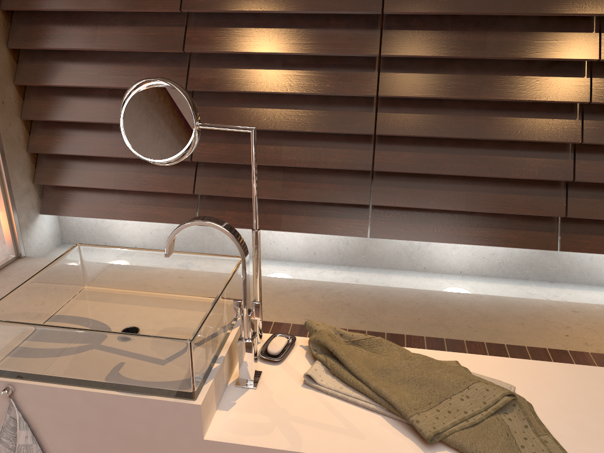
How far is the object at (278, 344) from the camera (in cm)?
119.1
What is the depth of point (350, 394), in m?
1.058
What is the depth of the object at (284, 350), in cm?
119.4
